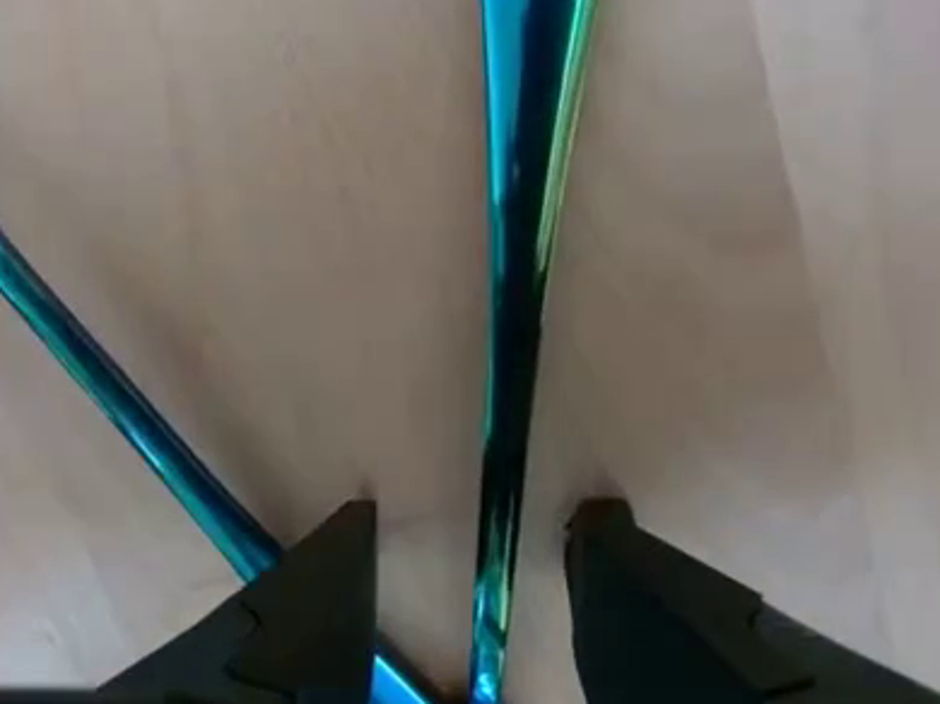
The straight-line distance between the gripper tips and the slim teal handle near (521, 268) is 39 millimetres.
